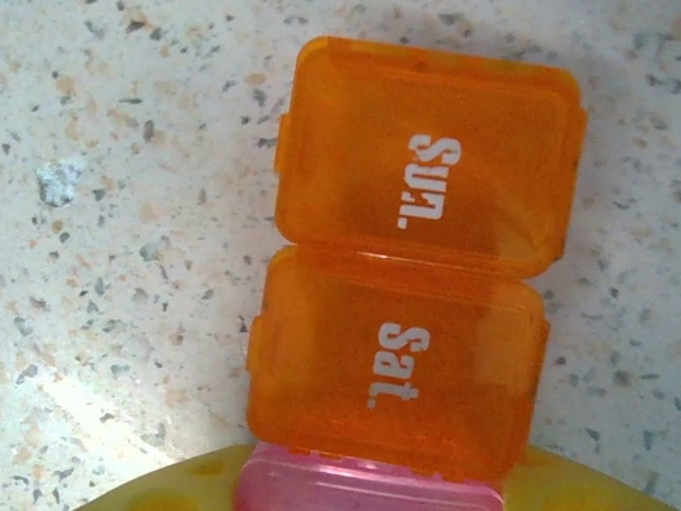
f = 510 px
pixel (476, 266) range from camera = 2.7in.
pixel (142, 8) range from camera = 3.7in.
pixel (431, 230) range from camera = 2.7in.
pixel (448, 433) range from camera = 2.7in.
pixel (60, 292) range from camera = 3.8in.
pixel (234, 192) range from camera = 3.7in.
